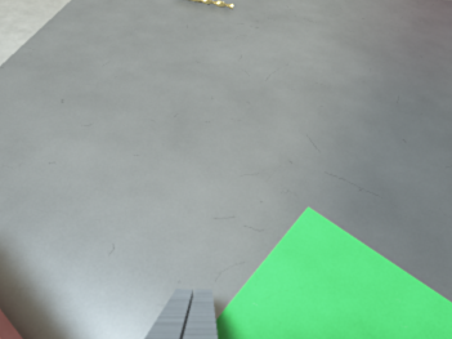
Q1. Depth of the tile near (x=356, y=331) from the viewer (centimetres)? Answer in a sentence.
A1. Relative to the camera, the tile near (x=356, y=331) sits at a depth of 11.5 centimetres.

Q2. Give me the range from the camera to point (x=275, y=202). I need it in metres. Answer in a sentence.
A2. Point (x=275, y=202) lies at roughly 0.157 metres from the camera.

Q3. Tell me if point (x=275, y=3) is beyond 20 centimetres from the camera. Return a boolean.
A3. true

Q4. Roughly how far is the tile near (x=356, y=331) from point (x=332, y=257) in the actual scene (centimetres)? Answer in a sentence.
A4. From the tile near (x=356, y=331) to point (x=332, y=257) it is 2.8 centimetres.

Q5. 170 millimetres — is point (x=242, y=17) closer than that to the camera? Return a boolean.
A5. false

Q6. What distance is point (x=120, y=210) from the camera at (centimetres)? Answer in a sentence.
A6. From the lens, point (x=120, y=210) is about 14.6 centimetres away.

